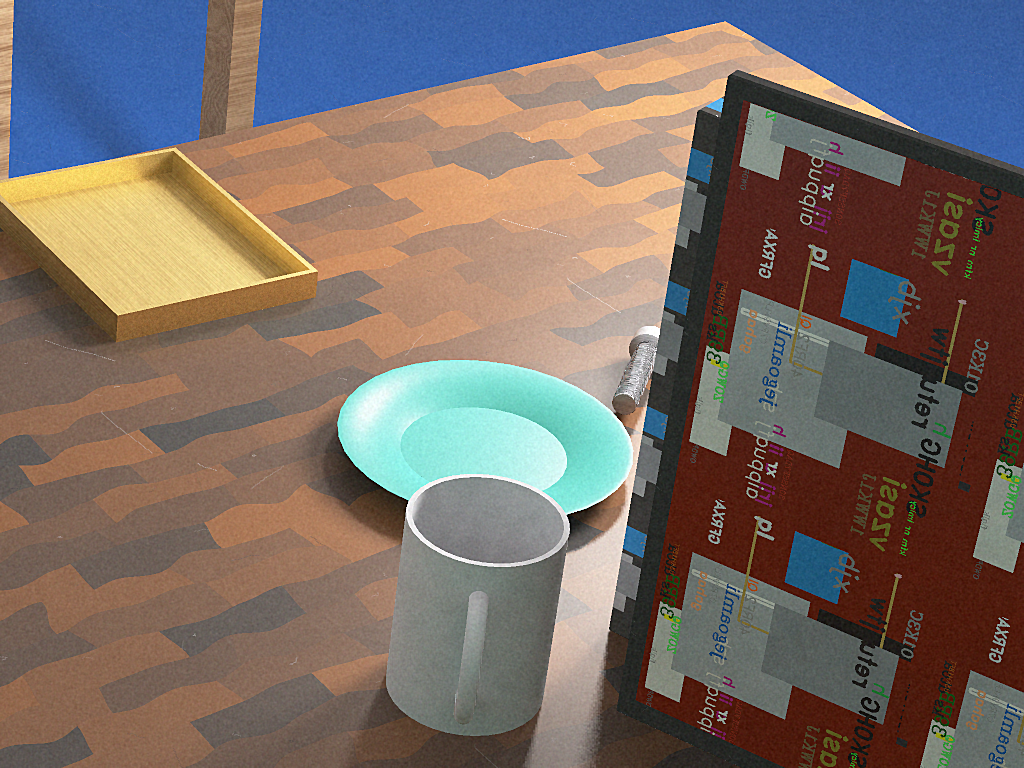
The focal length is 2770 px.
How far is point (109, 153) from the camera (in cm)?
381.2
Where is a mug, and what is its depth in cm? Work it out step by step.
Location: (475, 610)
Endpoints: (457, 734), (494, 475)
Span in pixels = √((494 - 457)² + (734 - 475)²) = 262 px
Physical span ≈ 13.5 cm
Distance = focal length · physical span / span in pixels = 2770 · 13.5 / 262 = 142.7 cm
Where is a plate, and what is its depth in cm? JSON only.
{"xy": [485, 430], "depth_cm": 167.6}
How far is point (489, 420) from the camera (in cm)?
168.6
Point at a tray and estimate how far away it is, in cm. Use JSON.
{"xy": [150, 244], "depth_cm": 182.6}
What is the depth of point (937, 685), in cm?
122.3
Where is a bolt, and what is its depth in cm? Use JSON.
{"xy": [637, 370], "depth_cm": 172.8}
